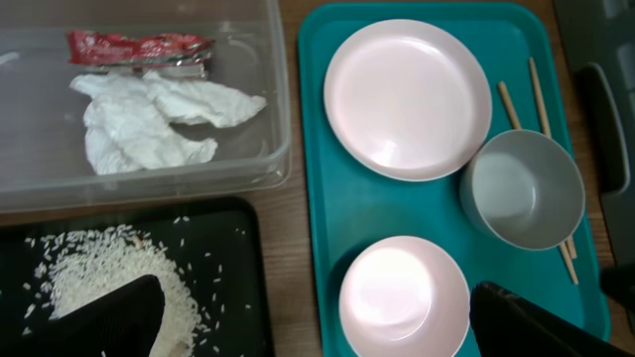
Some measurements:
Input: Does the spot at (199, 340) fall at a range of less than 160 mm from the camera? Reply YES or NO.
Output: NO
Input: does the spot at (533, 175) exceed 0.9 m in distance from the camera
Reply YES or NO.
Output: NO
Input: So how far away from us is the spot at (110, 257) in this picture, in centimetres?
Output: It's roughly 31 cm from the lens.
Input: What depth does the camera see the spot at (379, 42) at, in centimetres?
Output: It's roughly 37 cm from the lens.
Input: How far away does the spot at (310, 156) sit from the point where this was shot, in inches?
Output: 13 in or so.
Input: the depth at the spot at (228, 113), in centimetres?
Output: Depth: 31 cm.
